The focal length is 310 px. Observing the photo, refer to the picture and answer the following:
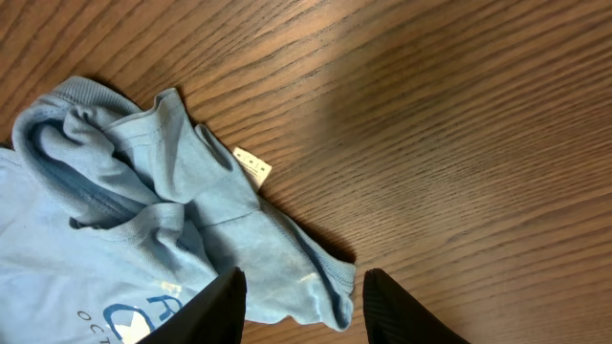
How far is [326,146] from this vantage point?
187 millimetres

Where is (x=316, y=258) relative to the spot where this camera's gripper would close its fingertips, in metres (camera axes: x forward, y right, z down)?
(0.127, 0.009, 0.028)

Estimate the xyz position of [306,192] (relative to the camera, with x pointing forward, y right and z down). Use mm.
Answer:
(204, 2, 14)

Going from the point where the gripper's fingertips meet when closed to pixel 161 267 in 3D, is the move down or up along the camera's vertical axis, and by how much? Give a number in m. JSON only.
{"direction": "down", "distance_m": 0.030}

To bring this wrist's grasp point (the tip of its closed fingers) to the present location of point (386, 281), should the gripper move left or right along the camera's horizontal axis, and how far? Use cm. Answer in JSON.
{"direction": "right", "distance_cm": 2.2}

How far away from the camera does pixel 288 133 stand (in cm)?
18.7

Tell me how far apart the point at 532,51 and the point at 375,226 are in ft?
0.42

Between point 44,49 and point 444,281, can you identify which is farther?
point 444,281

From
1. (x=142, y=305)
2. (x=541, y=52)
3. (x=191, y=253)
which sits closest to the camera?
(x=541, y=52)

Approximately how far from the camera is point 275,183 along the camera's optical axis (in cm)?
20.5

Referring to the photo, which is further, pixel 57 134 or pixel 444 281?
pixel 444 281

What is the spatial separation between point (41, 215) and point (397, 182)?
0.904ft

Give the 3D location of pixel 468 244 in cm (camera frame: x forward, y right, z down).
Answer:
(20.4, 10.9, 4.9)

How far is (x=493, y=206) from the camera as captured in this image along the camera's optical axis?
0.620 feet

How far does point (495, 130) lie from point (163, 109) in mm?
186

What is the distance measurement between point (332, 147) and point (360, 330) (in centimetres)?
16.7

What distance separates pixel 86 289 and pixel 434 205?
31.2cm

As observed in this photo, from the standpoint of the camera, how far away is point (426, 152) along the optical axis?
180 mm

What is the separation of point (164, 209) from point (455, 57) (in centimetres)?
19.0

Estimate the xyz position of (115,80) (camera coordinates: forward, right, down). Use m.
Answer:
(0.188, -0.115, -0.055)

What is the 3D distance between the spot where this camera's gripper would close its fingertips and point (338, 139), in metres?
0.11

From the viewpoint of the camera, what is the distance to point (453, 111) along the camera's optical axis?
0.17 meters

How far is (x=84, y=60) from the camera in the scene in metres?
0.18

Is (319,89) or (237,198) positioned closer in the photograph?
(319,89)

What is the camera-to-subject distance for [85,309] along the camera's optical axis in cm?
30.4

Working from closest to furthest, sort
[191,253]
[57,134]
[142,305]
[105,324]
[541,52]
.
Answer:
[541,52], [57,134], [191,253], [142,305], [105,324]

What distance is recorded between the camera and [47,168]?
175 millimetres
